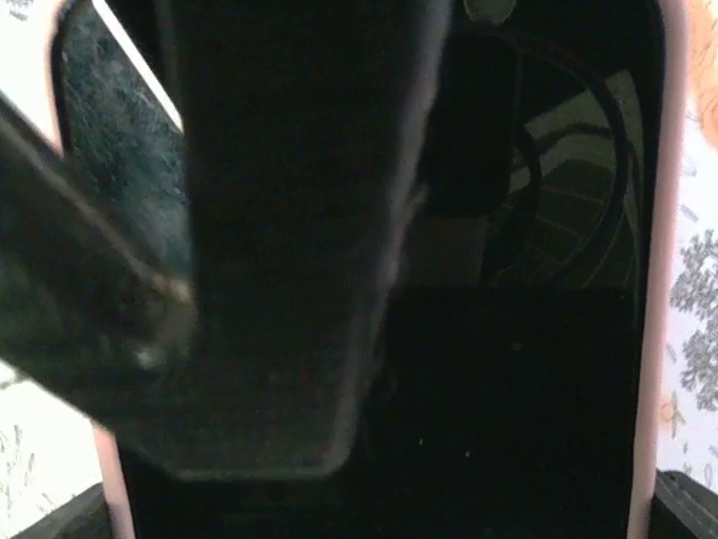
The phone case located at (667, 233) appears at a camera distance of 7.0 cm.
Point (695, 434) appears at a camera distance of 23.3 cm.
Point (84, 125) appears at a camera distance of 7.0 cm.
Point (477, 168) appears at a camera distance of 6.9 cm.
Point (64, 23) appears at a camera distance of 6.7 cm.
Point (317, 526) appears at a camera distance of 7.8 cm.
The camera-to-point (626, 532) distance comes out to 7.8 cm.
